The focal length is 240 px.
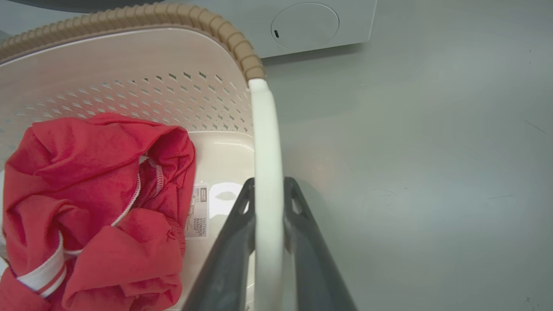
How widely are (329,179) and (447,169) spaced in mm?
108

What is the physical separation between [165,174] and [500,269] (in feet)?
1.008

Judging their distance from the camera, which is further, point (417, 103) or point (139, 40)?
point (417, 103)

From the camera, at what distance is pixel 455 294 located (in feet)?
0.592

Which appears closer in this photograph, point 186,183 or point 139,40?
point 139,40

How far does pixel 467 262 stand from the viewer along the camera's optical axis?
0.186 meters

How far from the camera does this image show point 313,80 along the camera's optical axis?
0.871ft

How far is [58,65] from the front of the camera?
181 mm

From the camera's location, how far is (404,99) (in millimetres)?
238

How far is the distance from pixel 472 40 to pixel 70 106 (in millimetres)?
392

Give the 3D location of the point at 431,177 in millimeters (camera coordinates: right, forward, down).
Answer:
(143, 212, 20)

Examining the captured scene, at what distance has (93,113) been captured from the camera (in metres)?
0.220

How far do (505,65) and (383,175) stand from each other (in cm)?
16.4

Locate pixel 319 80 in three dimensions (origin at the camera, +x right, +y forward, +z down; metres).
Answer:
(0.047, 0.264, -0.081)

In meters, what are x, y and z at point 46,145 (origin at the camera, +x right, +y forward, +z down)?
(-0.177, 0.179, -0.008)

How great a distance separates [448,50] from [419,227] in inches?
7.19

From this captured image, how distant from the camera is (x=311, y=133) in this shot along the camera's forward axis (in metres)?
0.248

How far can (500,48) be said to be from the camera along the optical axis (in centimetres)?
23.2

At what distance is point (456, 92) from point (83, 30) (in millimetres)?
314

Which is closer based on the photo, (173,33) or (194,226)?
(173,33)

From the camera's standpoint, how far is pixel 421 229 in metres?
0.201
